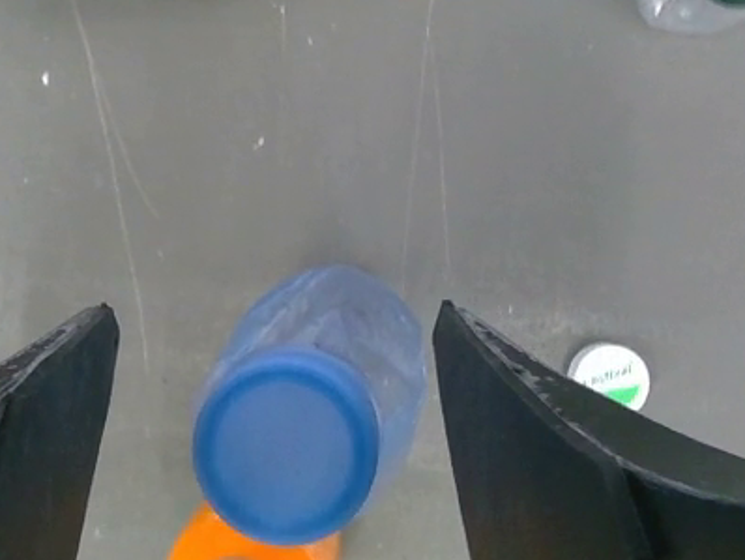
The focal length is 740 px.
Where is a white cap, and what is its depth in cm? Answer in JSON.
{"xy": [613, 369], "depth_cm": 31.8}
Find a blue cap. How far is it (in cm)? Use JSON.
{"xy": [287, 431], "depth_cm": 12.2}
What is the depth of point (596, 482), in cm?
7.4
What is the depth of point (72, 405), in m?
0.117
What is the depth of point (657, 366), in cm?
32.6
